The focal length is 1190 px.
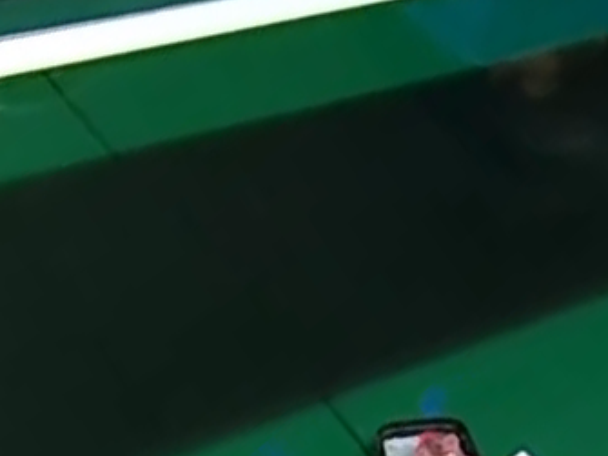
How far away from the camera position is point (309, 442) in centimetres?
45.6

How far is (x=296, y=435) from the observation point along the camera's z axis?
0.458 m

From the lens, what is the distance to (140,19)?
753 mm

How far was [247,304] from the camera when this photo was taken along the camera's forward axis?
5.327 ft

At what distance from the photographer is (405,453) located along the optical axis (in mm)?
450

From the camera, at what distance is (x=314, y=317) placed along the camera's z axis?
1656 millimetres
